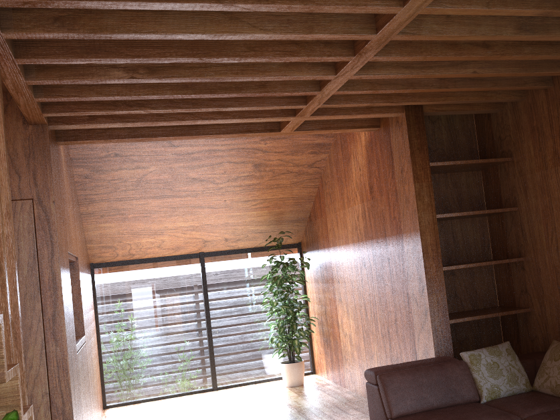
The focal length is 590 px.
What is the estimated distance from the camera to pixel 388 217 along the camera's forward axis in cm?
465

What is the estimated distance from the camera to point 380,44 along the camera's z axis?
2857mm

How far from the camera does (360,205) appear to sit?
5.18 m

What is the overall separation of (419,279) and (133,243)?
3.31m

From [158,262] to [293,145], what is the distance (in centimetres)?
215

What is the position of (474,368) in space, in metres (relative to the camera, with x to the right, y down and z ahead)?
(1.25, 1.02, 3.75)

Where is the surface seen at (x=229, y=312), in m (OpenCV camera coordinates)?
(-0.57, 1.18, 6.78)

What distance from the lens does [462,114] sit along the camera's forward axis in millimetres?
4496

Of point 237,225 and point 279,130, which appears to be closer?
point 279,130

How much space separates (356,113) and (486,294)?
184 cm

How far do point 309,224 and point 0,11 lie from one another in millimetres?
4643

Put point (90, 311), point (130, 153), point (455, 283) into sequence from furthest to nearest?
point (90, 311) → point (130, 153) → point (455, 283)

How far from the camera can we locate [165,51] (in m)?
2.77

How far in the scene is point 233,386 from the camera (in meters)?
6.67

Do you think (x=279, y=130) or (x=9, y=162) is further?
(x=279, y=130)

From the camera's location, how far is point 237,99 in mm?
3702

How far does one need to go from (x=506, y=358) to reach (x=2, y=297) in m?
3.05

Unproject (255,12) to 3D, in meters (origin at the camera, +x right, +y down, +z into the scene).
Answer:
(-0.10, -0.85, 2.60)

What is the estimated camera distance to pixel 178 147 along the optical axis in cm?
535

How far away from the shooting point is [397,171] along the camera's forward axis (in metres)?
4.45

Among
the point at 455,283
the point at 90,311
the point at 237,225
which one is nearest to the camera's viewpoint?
the point at 455,283

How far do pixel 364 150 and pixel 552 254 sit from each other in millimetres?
1725

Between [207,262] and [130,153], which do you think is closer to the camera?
[130,153]
